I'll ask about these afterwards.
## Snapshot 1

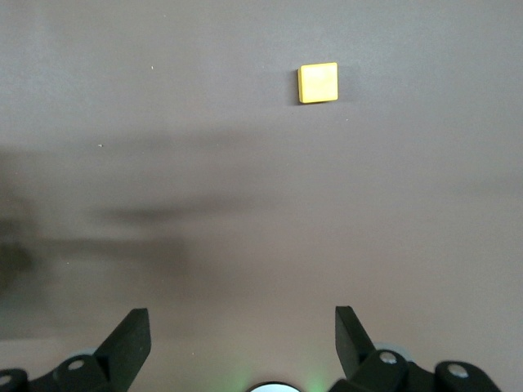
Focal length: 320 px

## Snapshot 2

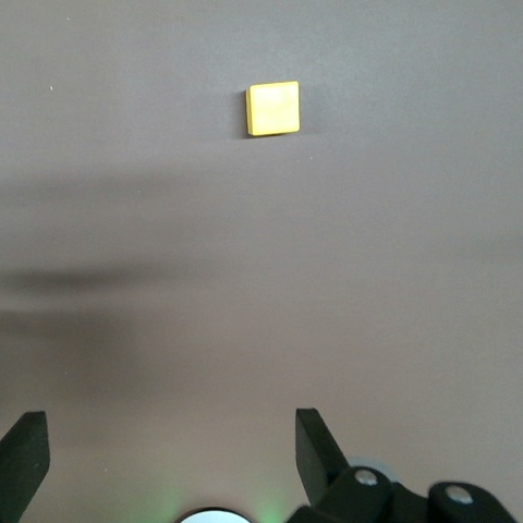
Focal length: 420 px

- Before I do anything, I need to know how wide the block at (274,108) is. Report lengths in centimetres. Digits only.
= 5.6
